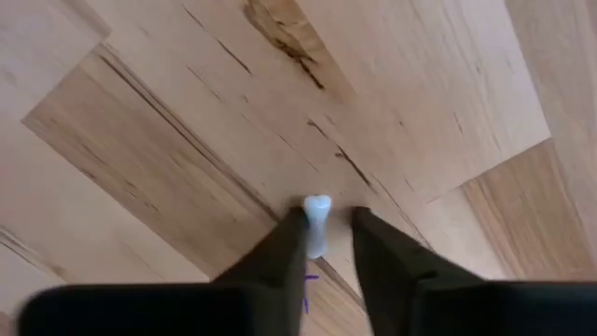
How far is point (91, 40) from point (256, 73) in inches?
1.80

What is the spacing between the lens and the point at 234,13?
0.080 meters

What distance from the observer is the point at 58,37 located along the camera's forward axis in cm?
8.2

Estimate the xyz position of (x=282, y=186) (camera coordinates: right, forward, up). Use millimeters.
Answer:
(-8, 104, -6)

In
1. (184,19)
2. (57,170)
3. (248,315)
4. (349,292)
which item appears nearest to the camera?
(248,315)

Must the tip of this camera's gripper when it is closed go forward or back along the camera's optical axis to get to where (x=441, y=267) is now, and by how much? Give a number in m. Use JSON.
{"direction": "back", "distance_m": 0.046}

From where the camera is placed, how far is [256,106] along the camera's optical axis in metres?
0.091

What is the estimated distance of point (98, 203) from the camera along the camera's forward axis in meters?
0.107

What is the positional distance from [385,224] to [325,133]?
3.3cm

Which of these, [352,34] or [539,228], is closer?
[352,34]

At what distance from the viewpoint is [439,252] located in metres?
0.118

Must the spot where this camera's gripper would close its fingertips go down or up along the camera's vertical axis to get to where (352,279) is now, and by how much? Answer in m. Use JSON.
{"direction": "down", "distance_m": 0.028}

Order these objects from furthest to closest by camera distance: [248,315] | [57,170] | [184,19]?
1. [57,170]
2. [184,19]
3. [248,315]

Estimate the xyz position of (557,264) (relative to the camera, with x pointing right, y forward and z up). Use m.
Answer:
(0.103, 0.121, -0.039)

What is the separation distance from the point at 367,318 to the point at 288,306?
3.55 inches

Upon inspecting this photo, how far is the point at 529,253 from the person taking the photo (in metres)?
0.118

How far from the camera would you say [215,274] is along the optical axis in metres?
0.123

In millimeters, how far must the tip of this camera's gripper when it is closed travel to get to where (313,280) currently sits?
33

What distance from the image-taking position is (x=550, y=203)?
0.353 ft

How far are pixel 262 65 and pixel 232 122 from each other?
20mm

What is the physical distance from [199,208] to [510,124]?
10.7cm

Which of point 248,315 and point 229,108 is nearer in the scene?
point 248,315

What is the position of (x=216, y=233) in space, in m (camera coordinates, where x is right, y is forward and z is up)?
(-0.033, 0.113, -0.025)

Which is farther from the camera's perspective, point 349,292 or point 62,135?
point 349,292

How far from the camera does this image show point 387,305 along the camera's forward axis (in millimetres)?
71

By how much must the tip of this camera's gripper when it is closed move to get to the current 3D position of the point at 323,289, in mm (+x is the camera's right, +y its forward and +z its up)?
(-3, 18, -33)
